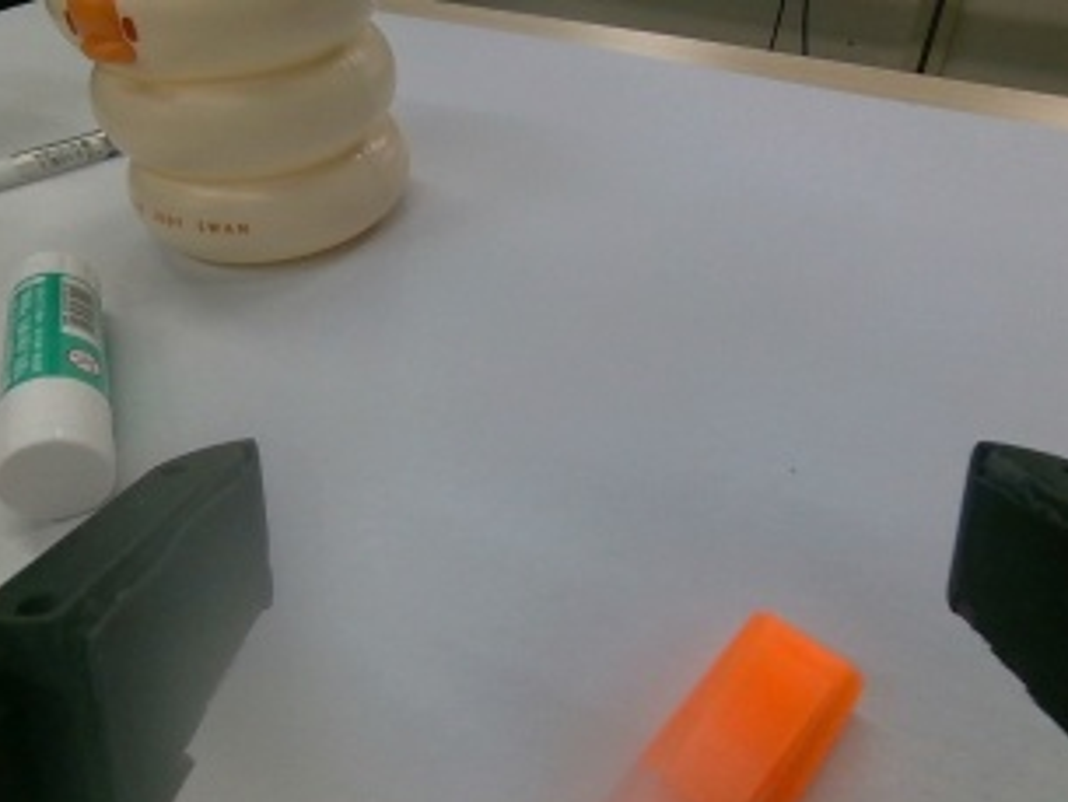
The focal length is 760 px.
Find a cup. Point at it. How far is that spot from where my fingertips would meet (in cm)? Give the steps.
Where the fingertips would meet: pixel (598, 463), depth ≈ 11.2 cm
Cup: pixel (250, 120), depth ≈ 23.3 cm
Forward = object depth - fingertip depth = 23.3 - 11.2 = 12.1 cm
Right of the fingertips ≈ -9.7 cm
Down from the fingertips ≈ -9.8 cm
Distance = sqrt(forward^2 + right^2 + down^2) = sqrt(12.1^2 + (-9.7)^2 + (-9.8)^2) = 18.3 cm
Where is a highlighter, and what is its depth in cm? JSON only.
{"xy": [744, 737], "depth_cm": 12.9}
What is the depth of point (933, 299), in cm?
24.1
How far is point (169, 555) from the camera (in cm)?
6.9
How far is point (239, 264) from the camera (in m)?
0.267
